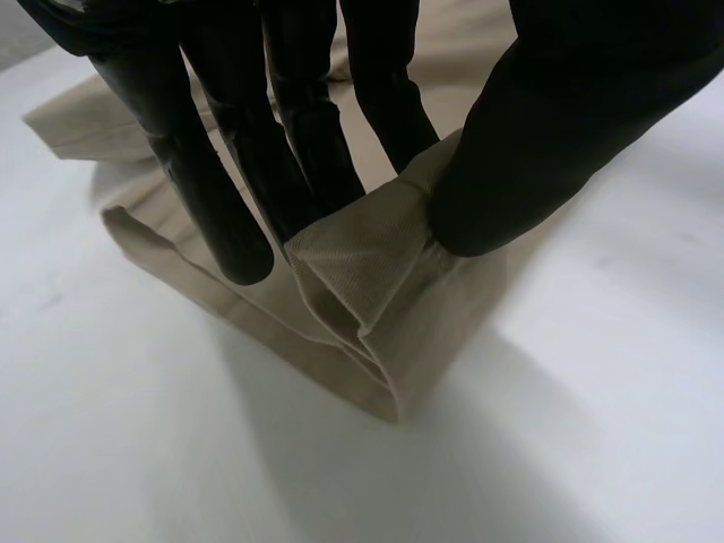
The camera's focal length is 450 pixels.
* **camera depth of point (23,106):** 0.49 m
* **point (23,106) ↔ point (55,60) distance:** 0.14 m
* **point (55,60) z-depth:** 0.59 m
